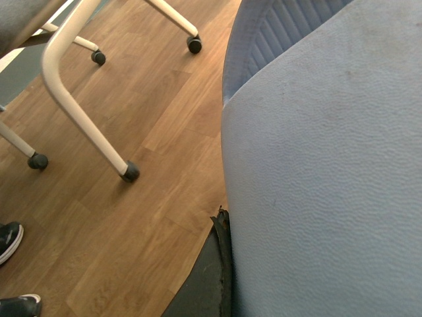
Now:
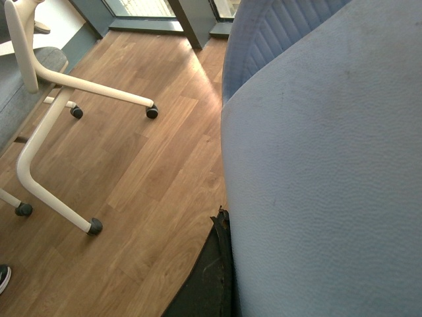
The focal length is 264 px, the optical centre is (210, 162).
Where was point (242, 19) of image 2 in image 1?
moved
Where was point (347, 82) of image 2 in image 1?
moved
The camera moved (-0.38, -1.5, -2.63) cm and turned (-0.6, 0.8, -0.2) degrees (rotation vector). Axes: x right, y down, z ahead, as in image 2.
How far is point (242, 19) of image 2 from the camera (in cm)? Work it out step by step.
In image 1: it moved, so can't triangulate
Depth ≈ 9.0 cm
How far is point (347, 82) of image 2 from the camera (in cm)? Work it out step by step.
In image 1: it moved, so can't triangulate
Depth ≈ 6.2 cm
